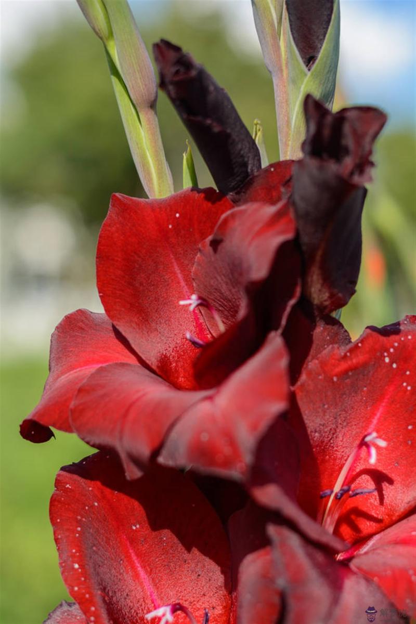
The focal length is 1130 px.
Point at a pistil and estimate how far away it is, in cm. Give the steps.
Pixel: (343, 483)
Opposite edges: (322, 524), (376, 433)
Size in the image = sqrt((376 - 322)**2 + (524 - 433)**2) = 106 px
Actual size ~ 3.1 cm
Depth = focal length * actual size / size in the image = 1130 * 3.1 / 106 = 33.0 cm
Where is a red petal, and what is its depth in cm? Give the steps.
Pixel: (156, 273)
Opposite edges: (155, 368), (158, 200)
Size in the image = sqrt((158 - 155)**2 + (368 - 200)**2) = 168 px
Actual size ~ 5.1 cm
Depth = focal length * actual size / size in the image = 1130 * 5.1 / 168 = 34.3 cm
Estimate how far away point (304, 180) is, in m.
0.293
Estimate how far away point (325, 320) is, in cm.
32.7
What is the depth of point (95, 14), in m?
0.381
